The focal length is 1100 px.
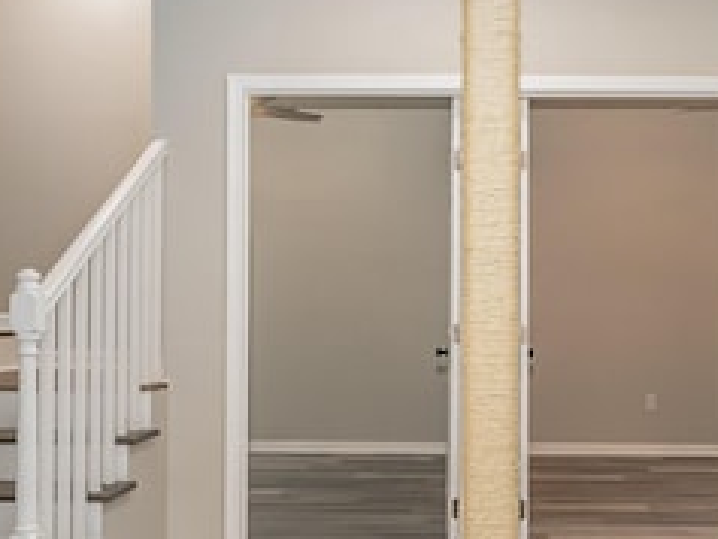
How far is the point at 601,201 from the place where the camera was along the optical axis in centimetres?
840

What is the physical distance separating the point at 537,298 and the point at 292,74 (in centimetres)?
429

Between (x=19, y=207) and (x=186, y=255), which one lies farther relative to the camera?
(x=19, y=207)

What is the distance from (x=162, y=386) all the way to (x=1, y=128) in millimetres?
2098

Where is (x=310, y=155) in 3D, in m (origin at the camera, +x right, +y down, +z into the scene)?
(-0.36, -0.88, 8.72)

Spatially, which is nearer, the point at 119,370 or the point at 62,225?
the point at 119,370

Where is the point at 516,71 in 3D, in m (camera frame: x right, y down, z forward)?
(0.35, -0.43, 2.40)

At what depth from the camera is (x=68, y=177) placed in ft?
19.3

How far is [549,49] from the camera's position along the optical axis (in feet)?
14.8

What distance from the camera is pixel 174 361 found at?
461 cm

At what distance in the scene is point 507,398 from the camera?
92.5 inches

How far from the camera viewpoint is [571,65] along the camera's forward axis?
4495mm

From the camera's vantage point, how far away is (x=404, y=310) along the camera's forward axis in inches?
335

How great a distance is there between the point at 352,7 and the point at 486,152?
2.43 meters

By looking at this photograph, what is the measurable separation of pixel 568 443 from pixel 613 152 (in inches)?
89.5

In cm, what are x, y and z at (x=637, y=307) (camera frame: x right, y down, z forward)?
(216, 29, 832)

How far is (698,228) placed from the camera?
27.2 feet

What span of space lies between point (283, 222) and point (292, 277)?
429 mm

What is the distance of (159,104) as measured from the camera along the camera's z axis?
4.68 meters

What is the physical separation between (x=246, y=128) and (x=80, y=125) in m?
1.59

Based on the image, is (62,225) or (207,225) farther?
(62,225)
